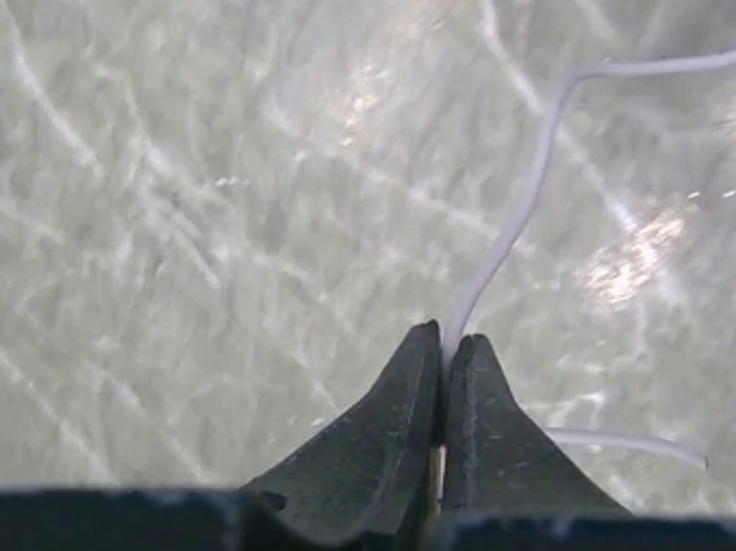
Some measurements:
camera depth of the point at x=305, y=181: 11.4 in
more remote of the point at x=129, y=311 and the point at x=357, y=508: The point at x=129, y=311
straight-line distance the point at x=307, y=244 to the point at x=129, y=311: 3.1 in
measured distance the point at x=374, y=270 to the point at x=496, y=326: 1.8 in
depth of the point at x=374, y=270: 11.6 in
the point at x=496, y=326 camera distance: 11.5 in
